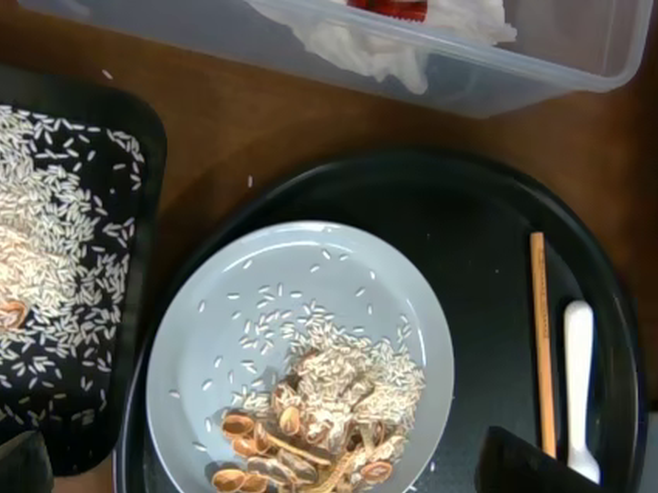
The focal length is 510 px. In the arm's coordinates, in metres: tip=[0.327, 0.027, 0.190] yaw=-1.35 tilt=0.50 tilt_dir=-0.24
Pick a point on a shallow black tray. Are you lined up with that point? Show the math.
Shallow black tray: at (446, 203)
Going straight down, the gripper lands at: (183, 338)
Error right in the image ≈ 0.171 m
Error up in the image ≈ 0.083 m
Image right, in the arm's axes = (cos(yaw), sin(yaw)) = (cos(-1.35), sin(-1.35)) = (0.219, -0.976)
Image up, in the arm's axes = (-sin(yaw), cos(yaw)) = (0.976, 0.219)
Move = error right × image right + error up × image up = 0.171 × (0.219, -0.976) + 0.083 × (0.976, 0.219) = (0.118, -0.149) m
Target = tip + move = (0.327, 0.027) + (0.118, -0.149) = (0.445, -0.122) m
Distance to move = √(0.118² + (-0.149)²) = 0.190 m
Lined up (within 0.02 m)? 0.190 ≥ 0.02, so no
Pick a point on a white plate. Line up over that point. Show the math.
White plate: at (319, 261)
Going straight down, the gripper lands at: (183, 338)
Error right in the image ≈ 0.080 m
Error up in the image ≈ 0.043 m
Image right, in the arm's axes = (cos(yaw), sin(yaw)) = (cos(-1.35), sin(-1.35)) = (0.219, -0.976)
Image up, in the arm's axes = (-sin(yaw), cos(yaw)) = (0.976, 0.219)
Move = error right × image right + error up × image up = 0.080 × (0.219, -0.976) + 0.043 × (0.976, 0.219) = (0.059, -0.069) m
Target = tip + move = (0.327, 0.027) + (0.059, -0.069) = (0.386, -0.042) m
Distance to move = √(0.059² + (-0.069)²) = 0.091 m
Lined up before the move (within 0.02 m)? 0.091 ≥ 0.02, so no
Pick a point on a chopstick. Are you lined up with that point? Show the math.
Chopstick: at (539, 286)
Going straight down, the gripper lands at: (183, 338)
Error right in the image ≈ 0.242 m
Error up in the image ≈ 0.030 m
Image right, in the arm's axes = (cos(yaw), sin(yaw)) = (cos(-1.35), sin(-1.35)) = (0.219, -0.976)
Image up, in the arm's axes = (-sin(yaw), cos(yaw)) = (0.976, 0.219)
Move = error right × image right + error up × image up = 0.242 × (0.219, -0.976) + 0.030 × (0.976, 0.219) = (0.082, -0.230) m
Target = tip + move = (0.327, 0.027) + (0.082, -0.230) = (0.409, -0.203) m
Distance to move = √(0.082² + (-0.230)²) = 0.244 m
Lined up (within 0.02 m)? 0.244 ≥ 0.02, so no
